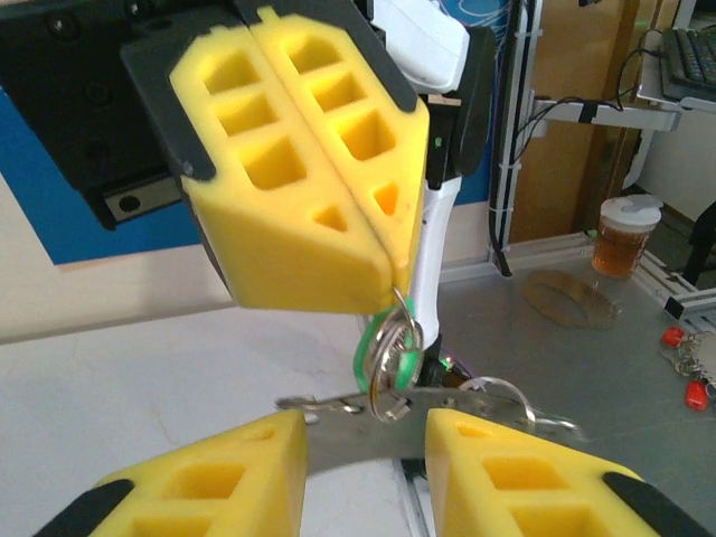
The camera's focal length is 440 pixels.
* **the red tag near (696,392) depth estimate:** 23.1 inches
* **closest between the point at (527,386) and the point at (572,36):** the point at (527,386)
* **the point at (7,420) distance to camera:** 25.4 inches
